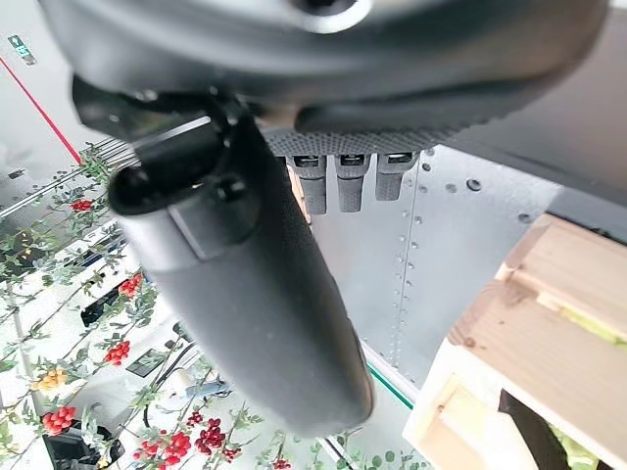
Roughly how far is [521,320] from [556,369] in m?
0.03

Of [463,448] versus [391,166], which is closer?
[391,166]

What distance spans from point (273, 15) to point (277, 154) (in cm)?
5.9

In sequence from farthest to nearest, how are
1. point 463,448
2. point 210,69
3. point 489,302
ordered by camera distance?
point 463,448
point 489,302
point 210,69

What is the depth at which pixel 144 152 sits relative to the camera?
0.160ft

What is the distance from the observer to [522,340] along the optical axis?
17.6 cm

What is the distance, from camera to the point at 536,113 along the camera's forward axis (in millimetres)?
236

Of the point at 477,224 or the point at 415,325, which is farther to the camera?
the point at 415,325

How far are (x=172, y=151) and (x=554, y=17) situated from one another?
0.06 meters

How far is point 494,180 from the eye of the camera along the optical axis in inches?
8.99

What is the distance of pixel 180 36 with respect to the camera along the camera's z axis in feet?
0.13

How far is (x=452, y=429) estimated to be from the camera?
0.46 meters

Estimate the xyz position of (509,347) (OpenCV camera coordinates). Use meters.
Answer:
(0.121, 0.063, 0.176)

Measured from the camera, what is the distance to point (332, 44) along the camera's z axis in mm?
41

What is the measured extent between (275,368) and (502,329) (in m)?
0.17

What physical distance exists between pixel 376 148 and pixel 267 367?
0.212ft

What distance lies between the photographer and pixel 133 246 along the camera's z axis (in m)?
0.05

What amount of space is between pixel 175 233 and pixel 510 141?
11.51 inches

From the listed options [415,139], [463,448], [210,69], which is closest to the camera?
[210,69]

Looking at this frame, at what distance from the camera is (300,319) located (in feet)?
0.20

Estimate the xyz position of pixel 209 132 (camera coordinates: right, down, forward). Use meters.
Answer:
(-0.017, -0.018, 0.049)

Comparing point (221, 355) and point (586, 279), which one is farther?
point (586, 279)

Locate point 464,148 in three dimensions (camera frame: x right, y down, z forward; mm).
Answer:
(139, -85, 262)
